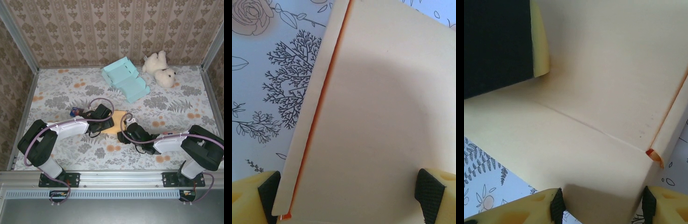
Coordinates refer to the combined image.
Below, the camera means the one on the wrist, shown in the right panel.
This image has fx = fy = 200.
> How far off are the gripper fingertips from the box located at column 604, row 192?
0.6 centimetres
